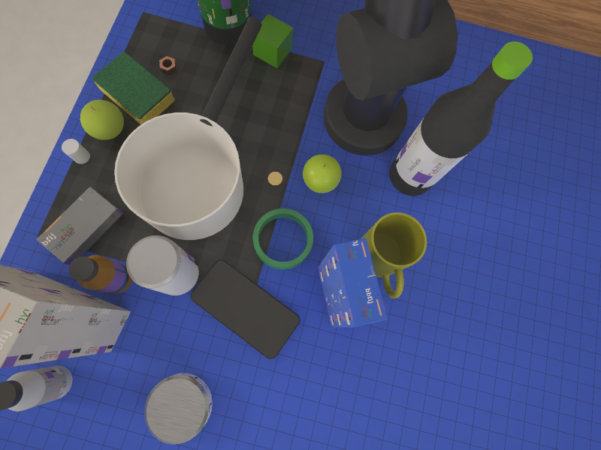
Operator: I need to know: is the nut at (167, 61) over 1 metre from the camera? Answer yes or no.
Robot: No.
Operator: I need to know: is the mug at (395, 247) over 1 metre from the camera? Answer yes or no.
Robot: No.
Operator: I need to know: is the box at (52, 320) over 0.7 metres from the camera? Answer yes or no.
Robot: No.
